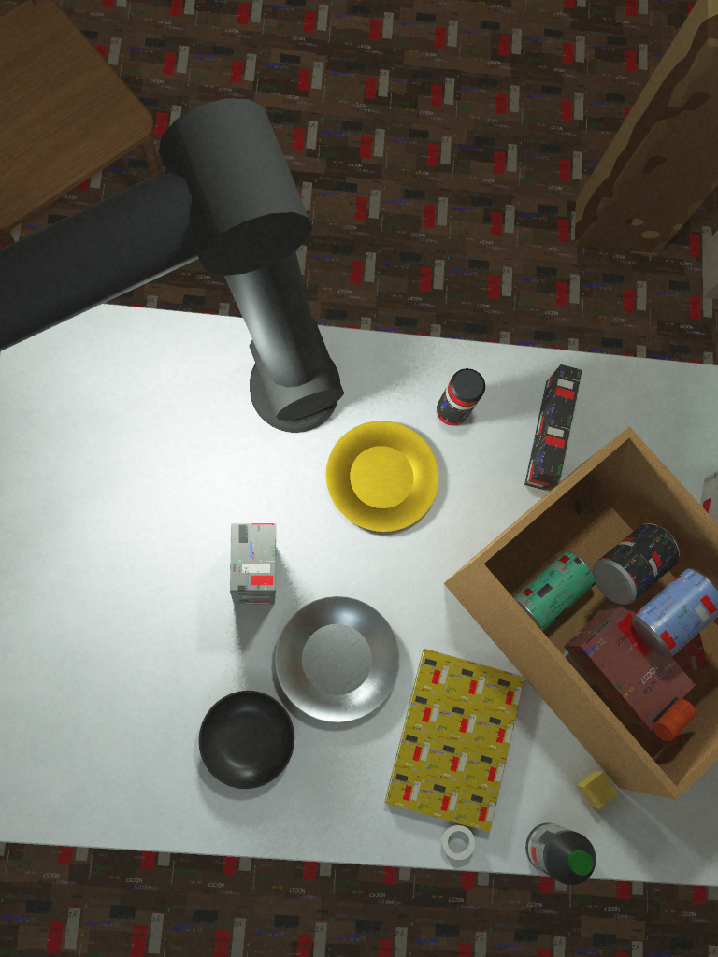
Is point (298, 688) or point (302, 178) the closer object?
point (298, 688)

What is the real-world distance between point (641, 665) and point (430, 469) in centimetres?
43.2

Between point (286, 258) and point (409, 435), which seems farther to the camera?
point (409, 435)

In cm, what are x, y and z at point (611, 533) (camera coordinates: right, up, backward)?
(40.0, -8.7, -160.2)

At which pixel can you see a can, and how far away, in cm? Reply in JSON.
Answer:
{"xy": [460, 396], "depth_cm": 149.2}

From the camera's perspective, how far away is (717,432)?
1661mm

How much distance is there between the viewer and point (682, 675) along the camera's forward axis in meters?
1.426

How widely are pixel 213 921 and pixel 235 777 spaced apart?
1005mm

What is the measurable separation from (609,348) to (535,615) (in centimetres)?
136.3

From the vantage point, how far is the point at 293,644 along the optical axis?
1.509 metres

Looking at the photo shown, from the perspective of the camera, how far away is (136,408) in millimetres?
1581

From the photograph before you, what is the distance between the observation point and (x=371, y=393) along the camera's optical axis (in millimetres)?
1621

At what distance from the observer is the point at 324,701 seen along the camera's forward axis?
1497 mm

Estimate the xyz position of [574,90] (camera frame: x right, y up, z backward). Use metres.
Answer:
(0.605, 1.091, -2.845)

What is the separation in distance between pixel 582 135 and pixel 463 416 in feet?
5.186

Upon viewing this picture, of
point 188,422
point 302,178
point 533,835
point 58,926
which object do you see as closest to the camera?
point 533,835

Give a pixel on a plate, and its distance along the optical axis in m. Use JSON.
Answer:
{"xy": [337, 659], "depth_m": 1.518}

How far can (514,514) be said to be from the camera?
1.598 meters

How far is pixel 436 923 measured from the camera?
7.596 feet
